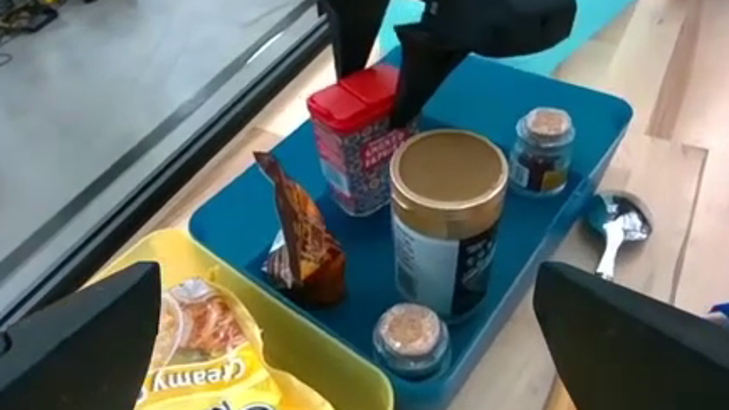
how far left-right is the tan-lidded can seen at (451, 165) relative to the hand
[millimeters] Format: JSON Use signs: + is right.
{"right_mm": 65}
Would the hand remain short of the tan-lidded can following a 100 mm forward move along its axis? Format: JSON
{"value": true}
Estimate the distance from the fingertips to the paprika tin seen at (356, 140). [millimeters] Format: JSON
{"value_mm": 234}
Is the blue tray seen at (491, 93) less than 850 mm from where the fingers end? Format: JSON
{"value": true}
